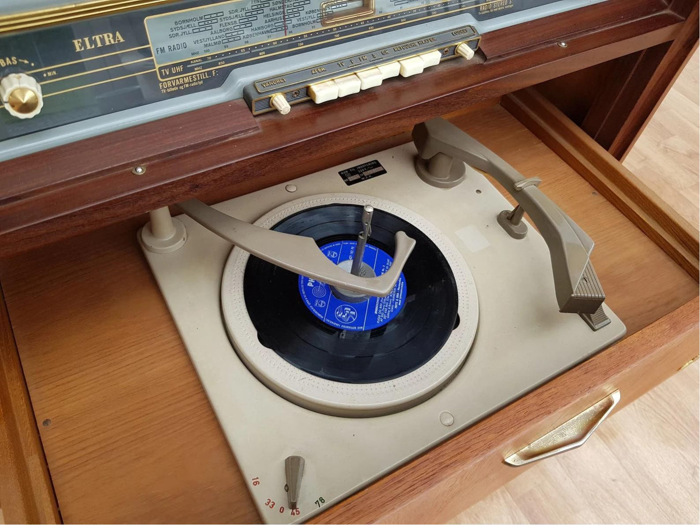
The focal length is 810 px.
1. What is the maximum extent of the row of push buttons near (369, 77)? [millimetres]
Approx. 157 mm
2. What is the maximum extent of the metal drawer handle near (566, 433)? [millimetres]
Approx. 105 mm
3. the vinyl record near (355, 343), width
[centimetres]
Approx. 17 cm
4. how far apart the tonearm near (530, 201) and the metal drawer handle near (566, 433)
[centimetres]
Approx. 20 cm
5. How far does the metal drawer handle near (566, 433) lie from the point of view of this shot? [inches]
Approx. 27 in
